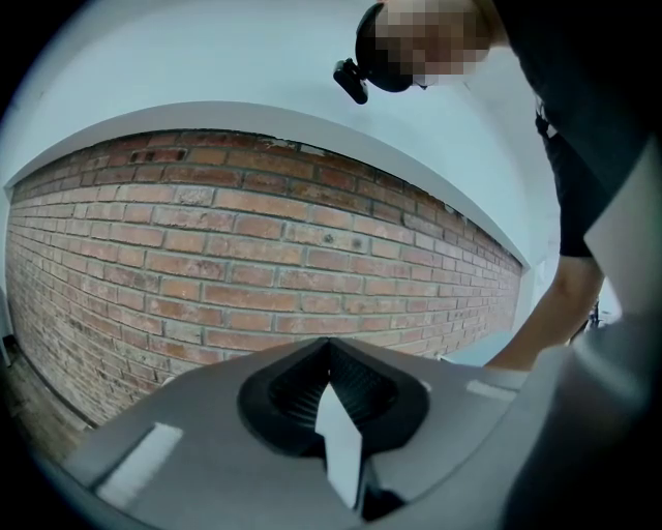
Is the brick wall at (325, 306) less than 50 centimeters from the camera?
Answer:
yes
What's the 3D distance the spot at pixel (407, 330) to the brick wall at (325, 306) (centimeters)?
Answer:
~28.1 centimeters
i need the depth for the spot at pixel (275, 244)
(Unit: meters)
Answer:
~0.296 meters
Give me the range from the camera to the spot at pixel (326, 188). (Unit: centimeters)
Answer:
~32.2 centimeters
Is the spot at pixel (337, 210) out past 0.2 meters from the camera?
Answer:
yes
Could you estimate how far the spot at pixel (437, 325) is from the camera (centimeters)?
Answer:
~47.7 centimeters
